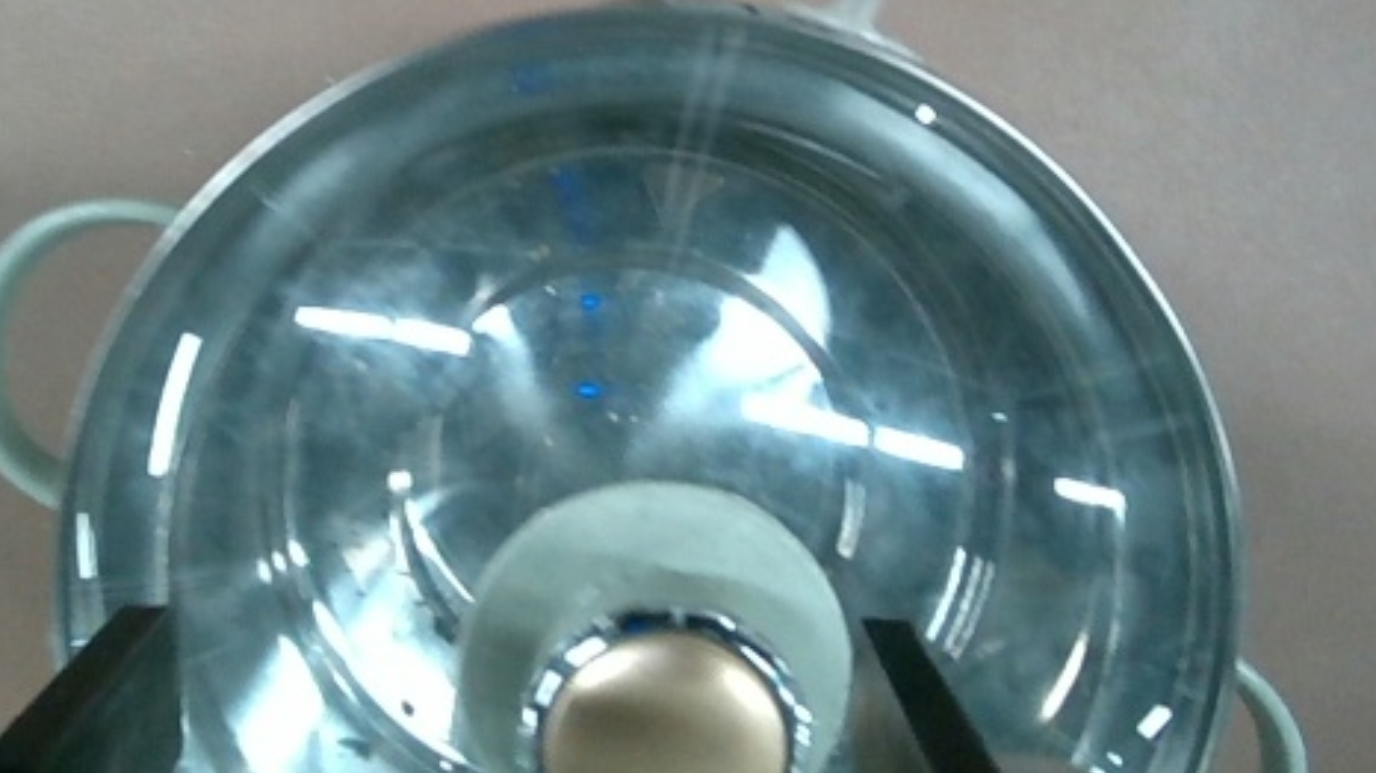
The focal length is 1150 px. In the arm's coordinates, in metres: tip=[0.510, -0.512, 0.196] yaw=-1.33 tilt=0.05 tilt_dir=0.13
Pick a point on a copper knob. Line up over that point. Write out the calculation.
Copper knob: at (665, 736)
Going straight down, the gripper lands at: (520, 666)
Error right in the image ≈ 0.021 m
Error up in the image ≈ -0.008 m
Image right, in the arm's axes = (cos(yaw), sin(yaw)) = (cos(-1.33), sin(-1.33)) = (0.238, -0.971)
Image up, in the arm's axes = (-sin(yaw), cos(yaw)) = (0.971, 0.238)
Move = error right · image right + error up · image up = 0.021 · (0.238, -0.971) + (-0.008) · (0.971, 0.238) = (-0.003, -0.022) m
Target = tip + move = (0.510, -0.512) + (-0.003, -0.022) = (0.507, -0.534) m
Length of the move = √((-0.003)² + (-0.022)²) = 0.022 m
Lined up before moving (within 0.02 m)? 0.022 ≥ 0.02, so no
